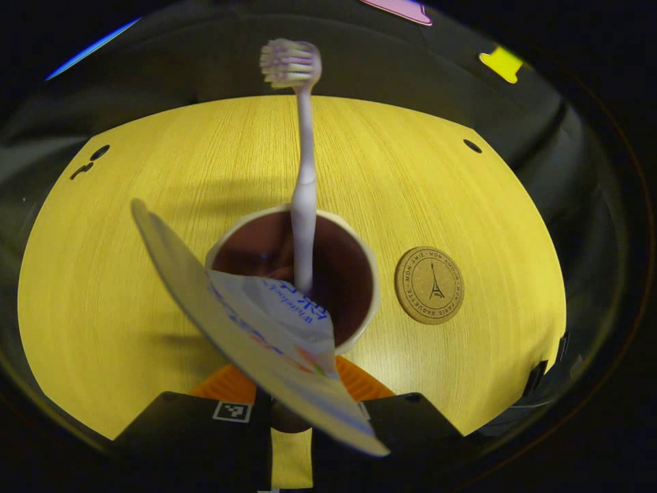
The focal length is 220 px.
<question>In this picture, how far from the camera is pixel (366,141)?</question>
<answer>~31.3 cm.</answer>
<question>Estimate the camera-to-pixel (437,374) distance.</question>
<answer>~17.1 cm.</answer>
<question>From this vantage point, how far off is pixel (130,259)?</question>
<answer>~16.6 cm.</answer>
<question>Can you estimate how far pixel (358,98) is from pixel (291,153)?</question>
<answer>~29.5 cm.</answer>
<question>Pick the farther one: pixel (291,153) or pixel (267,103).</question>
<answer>Pixel (267,103).</answer>
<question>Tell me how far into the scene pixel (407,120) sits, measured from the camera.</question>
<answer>~38.1 cm.</answer>
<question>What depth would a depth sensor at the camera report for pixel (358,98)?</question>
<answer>~39.2 cm.</answer>
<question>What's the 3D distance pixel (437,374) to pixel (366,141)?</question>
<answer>~36.8 cm.</answer>
